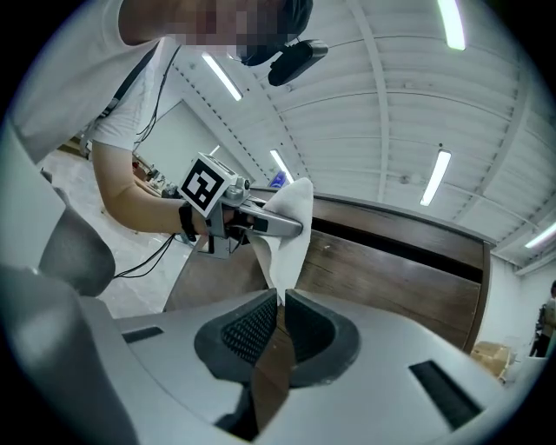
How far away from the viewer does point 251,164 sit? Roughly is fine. 437 centimeters
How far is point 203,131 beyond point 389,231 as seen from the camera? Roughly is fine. 293 centimeters
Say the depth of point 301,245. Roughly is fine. 22 centimeters
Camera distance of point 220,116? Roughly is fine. 290 centimeters
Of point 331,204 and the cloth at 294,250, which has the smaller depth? the cloth at 294,250
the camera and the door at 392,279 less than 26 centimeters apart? yes
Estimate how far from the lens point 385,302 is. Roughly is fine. 15 centimeters
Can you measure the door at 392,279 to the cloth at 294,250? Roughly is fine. 17 centimeters
